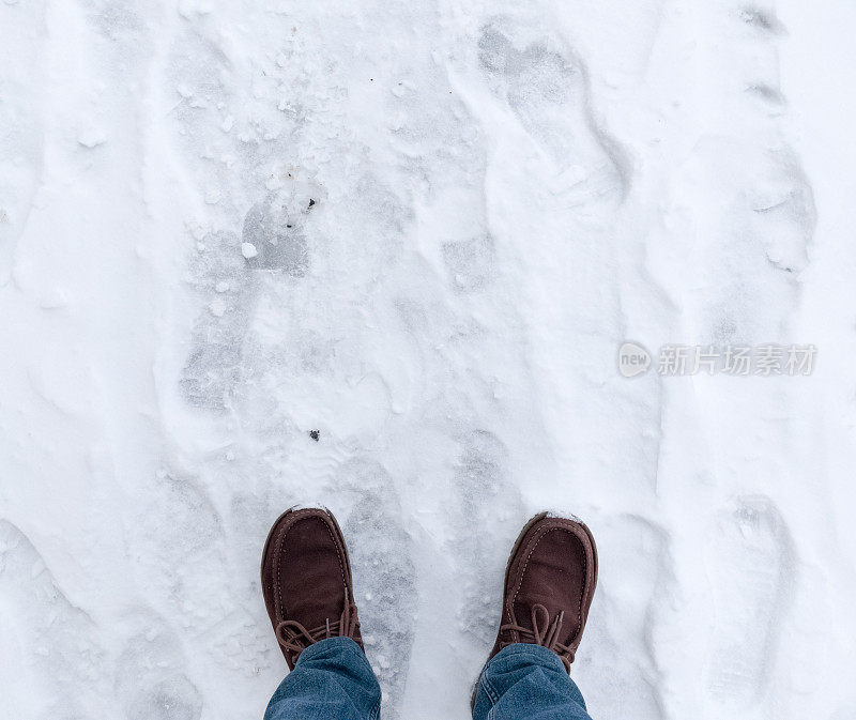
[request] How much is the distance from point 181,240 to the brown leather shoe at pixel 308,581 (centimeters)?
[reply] 42.5
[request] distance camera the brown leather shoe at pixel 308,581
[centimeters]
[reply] 97.7
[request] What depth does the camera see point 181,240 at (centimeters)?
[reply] 96.1
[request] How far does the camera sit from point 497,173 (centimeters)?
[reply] 96.6
